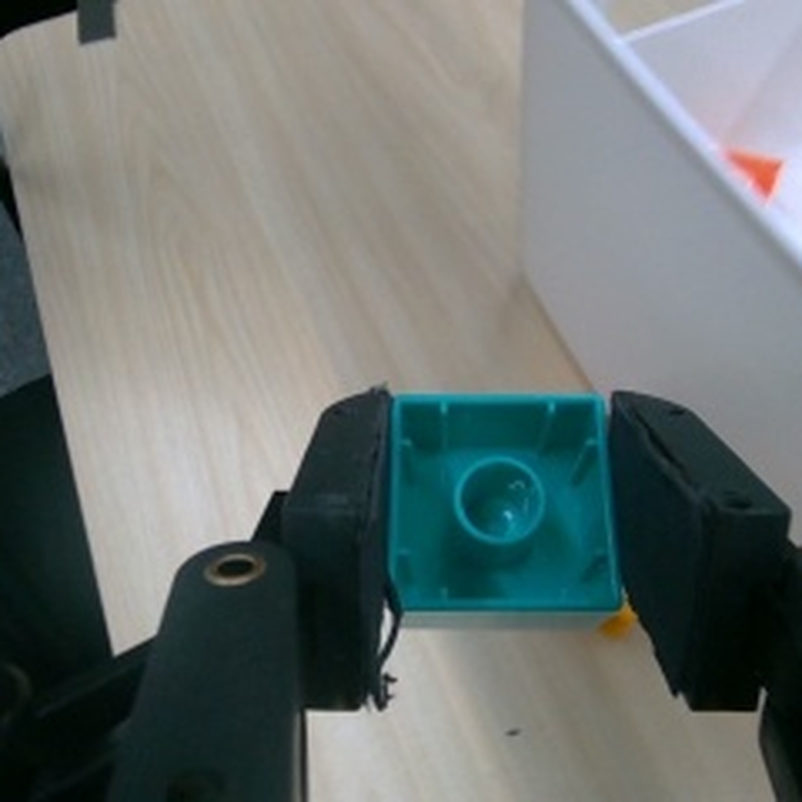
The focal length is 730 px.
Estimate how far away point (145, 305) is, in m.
0.321
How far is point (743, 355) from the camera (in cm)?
16.3
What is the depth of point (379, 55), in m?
0.397
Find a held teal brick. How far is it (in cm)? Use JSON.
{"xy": [499, 502], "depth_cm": 9.6}
